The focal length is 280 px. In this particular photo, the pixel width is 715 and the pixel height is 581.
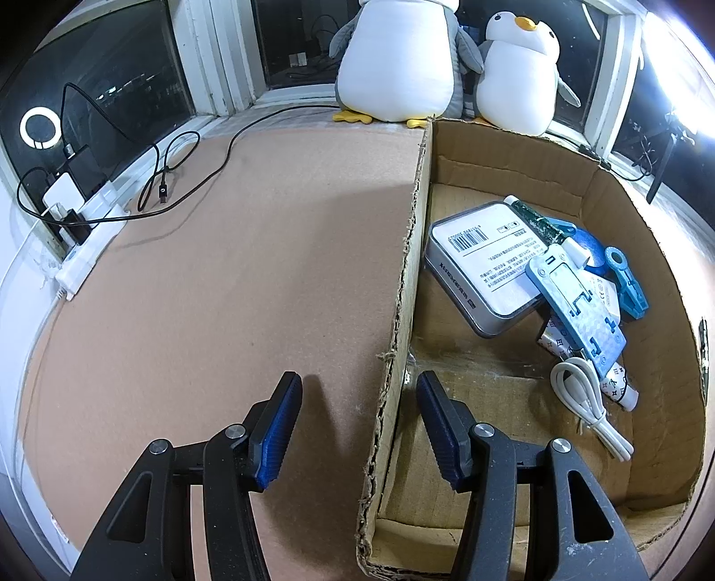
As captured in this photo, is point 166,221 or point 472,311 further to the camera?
point 166,221

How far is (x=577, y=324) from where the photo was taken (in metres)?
0.108

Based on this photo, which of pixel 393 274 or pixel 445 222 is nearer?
pixel 445 222

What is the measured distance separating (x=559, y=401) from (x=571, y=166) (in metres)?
0.192

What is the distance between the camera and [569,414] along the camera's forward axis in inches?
4.16

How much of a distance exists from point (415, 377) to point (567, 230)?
5.80 inches

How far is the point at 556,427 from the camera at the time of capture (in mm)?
105

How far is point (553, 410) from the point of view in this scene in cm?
10.9

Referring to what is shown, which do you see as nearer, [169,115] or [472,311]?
[472,311]

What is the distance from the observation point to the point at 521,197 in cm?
20.0

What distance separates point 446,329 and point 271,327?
0.323 ft

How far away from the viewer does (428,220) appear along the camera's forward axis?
0.189 meters

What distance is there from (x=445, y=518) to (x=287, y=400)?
0.090 m

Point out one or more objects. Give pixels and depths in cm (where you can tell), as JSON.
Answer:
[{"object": "cardboard box", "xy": [404, 286]}, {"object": "brown mat", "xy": [233, 277], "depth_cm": 17.6}, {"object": "blue phone stand", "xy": [576, 308], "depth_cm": 11.1}, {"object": "green tube", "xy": [539, 223], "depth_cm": 14.3}, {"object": "metal tin", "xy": [484, 272], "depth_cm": 13.0}]

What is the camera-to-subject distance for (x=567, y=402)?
104mm

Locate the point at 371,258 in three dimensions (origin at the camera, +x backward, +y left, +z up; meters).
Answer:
(-0.177, -0.008, 0.030)

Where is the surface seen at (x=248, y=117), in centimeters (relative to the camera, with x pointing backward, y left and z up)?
(-38.5, 20.1, 34.0)

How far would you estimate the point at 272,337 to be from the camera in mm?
150
